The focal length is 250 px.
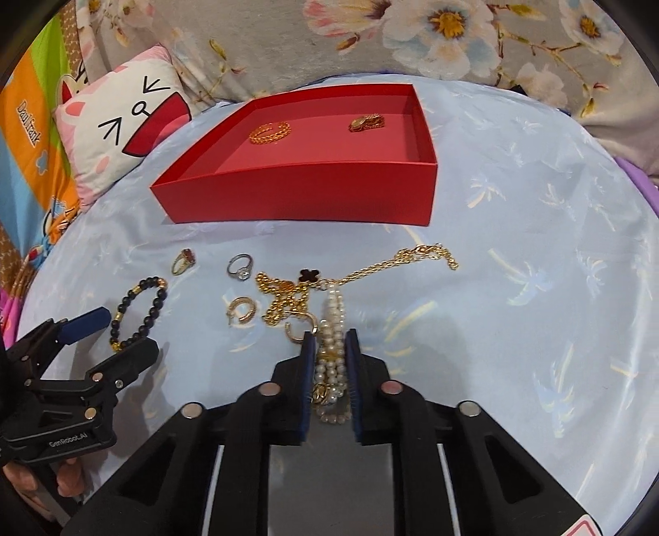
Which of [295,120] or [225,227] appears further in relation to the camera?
[295,120]

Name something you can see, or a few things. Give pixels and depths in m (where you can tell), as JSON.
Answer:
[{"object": "red tray", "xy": [297, 198], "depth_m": 0.169}, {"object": "dark bead bracelet", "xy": [138, 309]}, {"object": "pearl bracelet", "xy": [331, 330]}, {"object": "gold chain", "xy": [349, 280]}]

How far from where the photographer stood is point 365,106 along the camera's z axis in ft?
0.974

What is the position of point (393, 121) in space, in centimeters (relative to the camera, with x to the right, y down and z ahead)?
(8.1, -20.3, 28.1)

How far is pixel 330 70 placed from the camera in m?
0.403

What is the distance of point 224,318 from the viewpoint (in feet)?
0.482

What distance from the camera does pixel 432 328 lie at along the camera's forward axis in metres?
0.124

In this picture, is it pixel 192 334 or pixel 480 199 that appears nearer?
pixel 192 334

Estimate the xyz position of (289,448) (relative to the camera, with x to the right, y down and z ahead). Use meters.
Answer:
(-0.019, 0.080, 0.099)

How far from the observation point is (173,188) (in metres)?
0.178

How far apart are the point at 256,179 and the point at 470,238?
153 millimetres

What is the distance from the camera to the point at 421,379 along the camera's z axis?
4.32 inches

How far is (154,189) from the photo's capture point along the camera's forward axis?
0.600 ft

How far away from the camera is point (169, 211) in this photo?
0.672ft

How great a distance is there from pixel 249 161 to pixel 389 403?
290 mm

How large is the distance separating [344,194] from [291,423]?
13.5 cm

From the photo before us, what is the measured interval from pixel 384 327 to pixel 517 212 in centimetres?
15.2

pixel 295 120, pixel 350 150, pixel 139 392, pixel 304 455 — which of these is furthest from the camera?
pixel 295 120
